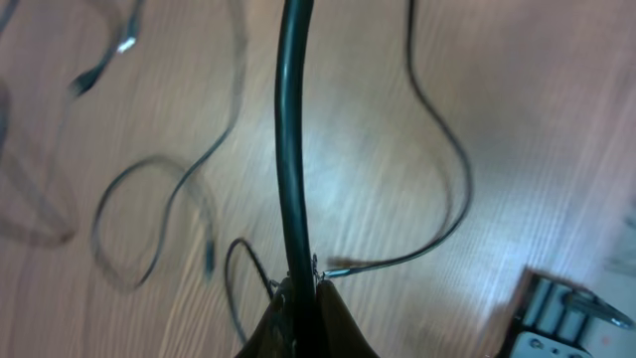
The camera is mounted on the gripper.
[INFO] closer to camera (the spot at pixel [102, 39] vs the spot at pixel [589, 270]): The spot at pixel [589, 270].
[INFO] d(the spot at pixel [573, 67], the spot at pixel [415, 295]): 0.276 m.
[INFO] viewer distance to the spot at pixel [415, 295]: 0.349 m.
